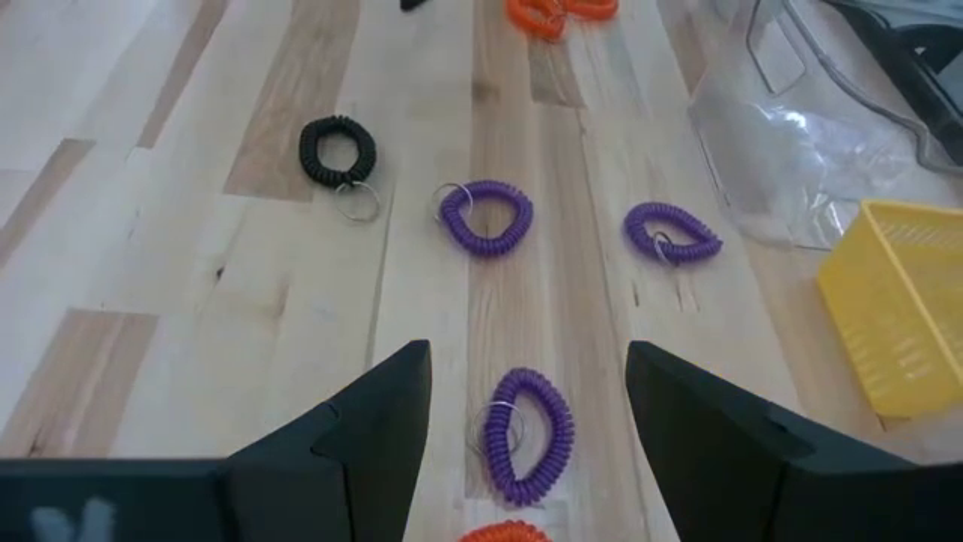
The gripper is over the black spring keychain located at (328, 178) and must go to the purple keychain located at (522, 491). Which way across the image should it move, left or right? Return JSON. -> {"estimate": "right"}
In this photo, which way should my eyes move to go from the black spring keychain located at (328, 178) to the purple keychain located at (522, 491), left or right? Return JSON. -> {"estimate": "right"}
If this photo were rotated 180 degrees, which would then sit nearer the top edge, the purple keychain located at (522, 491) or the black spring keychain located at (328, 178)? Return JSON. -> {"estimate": "the purple keychain"}
